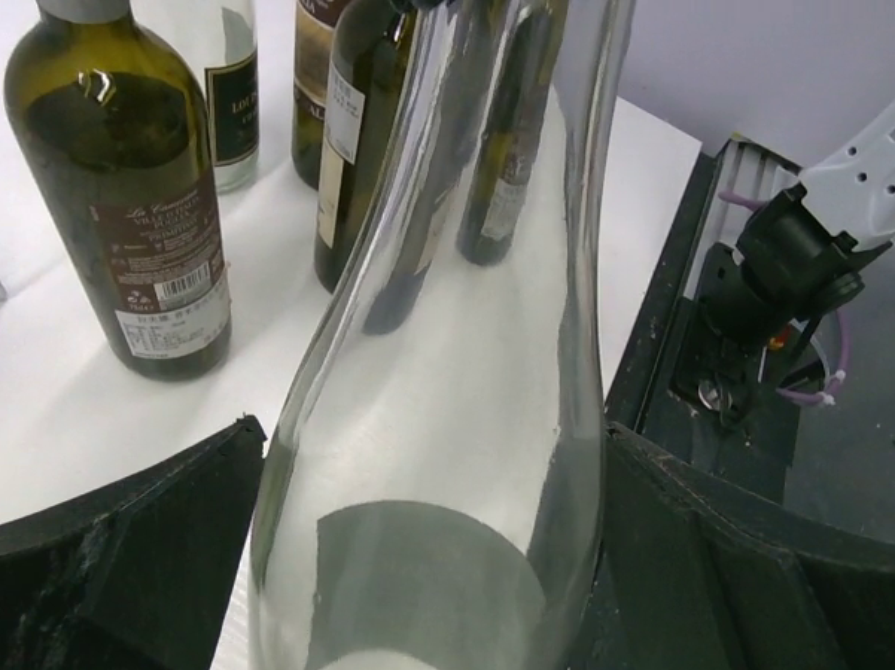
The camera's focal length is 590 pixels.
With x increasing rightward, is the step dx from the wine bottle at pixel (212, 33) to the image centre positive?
Yes.

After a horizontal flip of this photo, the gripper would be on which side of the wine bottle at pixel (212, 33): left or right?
Left.

